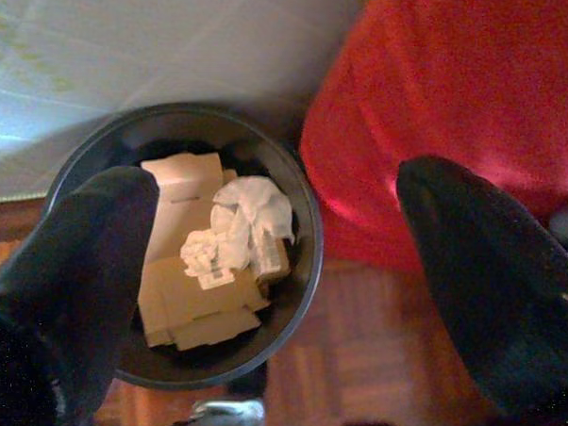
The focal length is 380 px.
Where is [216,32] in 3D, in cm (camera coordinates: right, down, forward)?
(-5.1, -13.6, 28.3)

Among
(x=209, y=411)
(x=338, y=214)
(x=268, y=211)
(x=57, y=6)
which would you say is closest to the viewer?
(x=57, y=6)

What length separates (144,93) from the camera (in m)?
0.359

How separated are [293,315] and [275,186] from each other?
16.9 cm

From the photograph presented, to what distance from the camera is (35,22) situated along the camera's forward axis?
24.0 centimetres

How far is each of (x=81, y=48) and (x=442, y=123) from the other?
0.254 metres

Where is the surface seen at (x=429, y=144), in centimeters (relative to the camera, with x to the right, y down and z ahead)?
(8.0, -3.8, 20.9)

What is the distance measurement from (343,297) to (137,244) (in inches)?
23.96

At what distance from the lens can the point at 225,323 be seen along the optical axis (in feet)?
1.581

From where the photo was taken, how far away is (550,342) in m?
0.058

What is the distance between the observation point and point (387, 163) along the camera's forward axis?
0.837 feet

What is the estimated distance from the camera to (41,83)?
0.310m

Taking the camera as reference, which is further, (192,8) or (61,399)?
(192,8)

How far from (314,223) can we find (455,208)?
328 mm

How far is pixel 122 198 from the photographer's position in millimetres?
78

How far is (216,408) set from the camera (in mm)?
344

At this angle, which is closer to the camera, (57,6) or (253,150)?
(57,6)

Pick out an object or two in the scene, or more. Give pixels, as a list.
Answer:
- bin [191, 130]
